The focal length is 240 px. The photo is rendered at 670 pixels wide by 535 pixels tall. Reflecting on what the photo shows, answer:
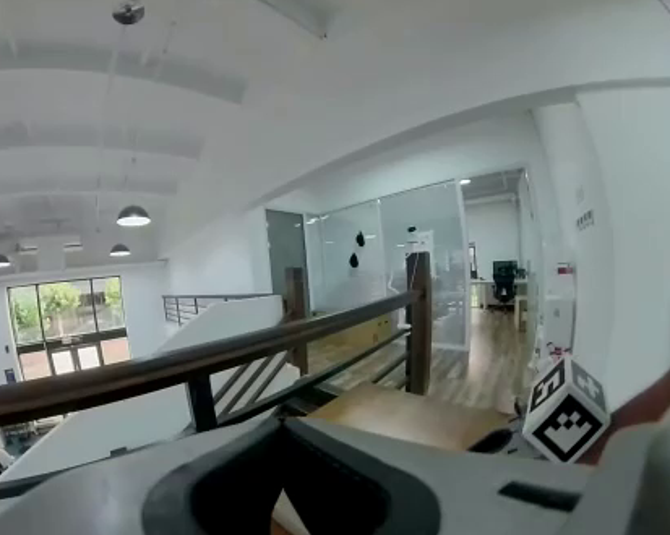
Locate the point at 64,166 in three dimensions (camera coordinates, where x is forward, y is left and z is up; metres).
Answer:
(2.720, 4.783, 2.143)

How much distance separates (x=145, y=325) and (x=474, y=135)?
27.037 ft

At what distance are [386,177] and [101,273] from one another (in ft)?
23.23

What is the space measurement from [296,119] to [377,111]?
103.1 cm

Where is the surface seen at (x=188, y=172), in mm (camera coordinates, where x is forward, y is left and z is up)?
(4495, 2974, 2119)

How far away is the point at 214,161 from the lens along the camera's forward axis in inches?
147.74

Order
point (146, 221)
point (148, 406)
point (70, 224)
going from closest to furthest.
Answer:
point (148, 406), point (146, 221), point (70, 224)

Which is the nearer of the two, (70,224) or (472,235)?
(70,224)

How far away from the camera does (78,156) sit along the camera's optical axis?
275.2 cm

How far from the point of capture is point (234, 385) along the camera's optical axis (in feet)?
6.79

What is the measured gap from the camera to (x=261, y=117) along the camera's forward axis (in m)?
2.96

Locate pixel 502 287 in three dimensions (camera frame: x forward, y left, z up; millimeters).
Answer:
(6125, -4411, -425)

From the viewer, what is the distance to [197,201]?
13.770 feet

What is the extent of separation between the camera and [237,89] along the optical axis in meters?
3.05

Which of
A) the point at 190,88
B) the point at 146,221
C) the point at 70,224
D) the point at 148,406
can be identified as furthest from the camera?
the point at 70,224

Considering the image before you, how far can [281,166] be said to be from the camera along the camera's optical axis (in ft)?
9.13

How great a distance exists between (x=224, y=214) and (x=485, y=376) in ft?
13.91

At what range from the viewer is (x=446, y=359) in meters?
3.29

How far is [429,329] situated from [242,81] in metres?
3.82

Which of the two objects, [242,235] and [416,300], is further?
[242,235]

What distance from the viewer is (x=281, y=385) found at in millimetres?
2567

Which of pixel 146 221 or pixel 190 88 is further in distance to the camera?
pixel 146 221

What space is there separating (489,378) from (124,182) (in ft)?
23.95
